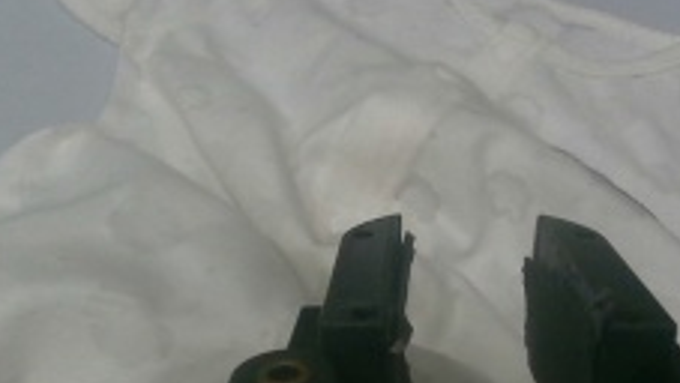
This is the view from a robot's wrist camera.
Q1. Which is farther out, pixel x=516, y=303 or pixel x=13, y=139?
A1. I'd go with pixel x=13, y=139.

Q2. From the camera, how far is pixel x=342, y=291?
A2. 82 mm, roughly.

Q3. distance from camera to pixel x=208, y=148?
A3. That's 232 mm.

